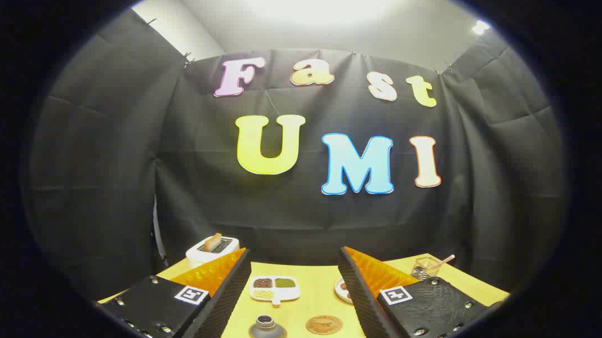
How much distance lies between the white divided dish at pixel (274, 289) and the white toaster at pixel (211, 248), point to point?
23.9 cm.
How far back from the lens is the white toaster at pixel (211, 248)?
45.1 cm.
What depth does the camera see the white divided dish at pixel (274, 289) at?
43.9 cm.
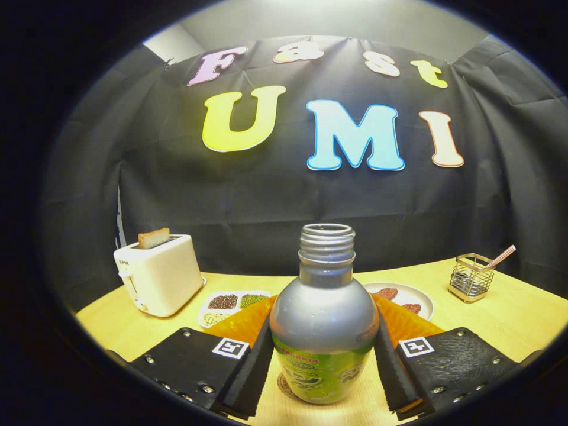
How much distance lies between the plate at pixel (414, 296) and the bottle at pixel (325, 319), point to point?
35.2 cm.
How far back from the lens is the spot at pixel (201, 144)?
60.7 cm.
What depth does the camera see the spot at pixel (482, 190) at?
52.5 cm.
